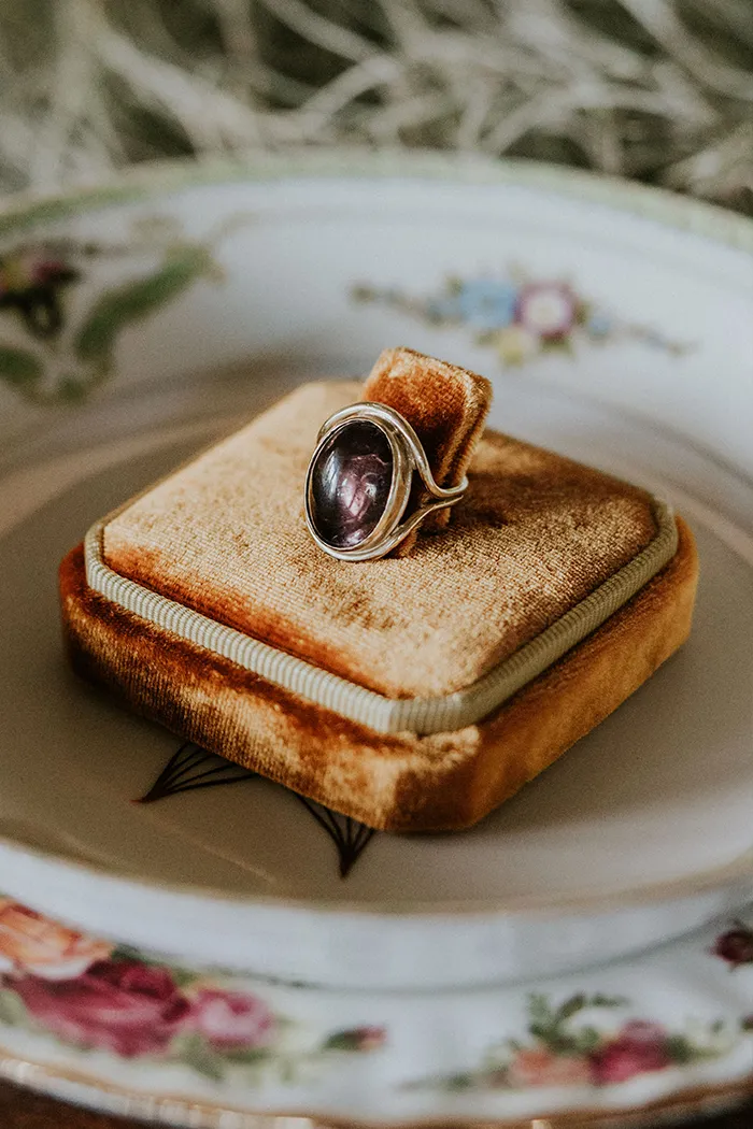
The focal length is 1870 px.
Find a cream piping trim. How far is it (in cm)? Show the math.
Position in the image: (365, 698)
Opposite edges: (94, 589), (667, 562)
Apparent size = √((667 − 94)² + (589 − 562)²) = 574 px
Physical size ≈ 6.4 cm
Depth = focal length × physical size ÷ apparent size = 1870 × 6.4 ÷ 574 = 20.9 cm
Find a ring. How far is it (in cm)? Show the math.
Position in the image: (369, 483)
Opposite edges: (355, 560), (384, 404)
Apparent size = √((384 − 355)² + (560 − 404)²) = 159 px
Physical size ≈ 1.8 cm
Depth = focal length × physical size ÷ apparent size = 1870 × 1.8 ÷ 159 = 21.2 cm
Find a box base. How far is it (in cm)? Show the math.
Position in the image: (358, 748)
Opposite edges: (77, 672), (615, 708)
Apparent size = √((615 − 77)² + (708 − 672)²) = 539 px
Physical size ≈ 6.1 cm
Depth = focal length × physical size ÷ apparent size = 1870 × 6.1 ÷ 539 = 21.2 cm
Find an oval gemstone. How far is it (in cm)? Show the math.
Position in the image: (350, 484)
Opposite edges: (336, 547), (366, 420)
Apparent size = √((366 − 336)² + (547 − 420)²) = 130 px
Physical size ≈ 1.5 cm
Depth = focal length × physical size ÷ apparent size = 1870 × 1.5 ÷ 130 = 21.6 cm
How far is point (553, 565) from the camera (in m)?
0.218
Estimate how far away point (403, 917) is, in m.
0.180
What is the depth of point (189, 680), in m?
0.213
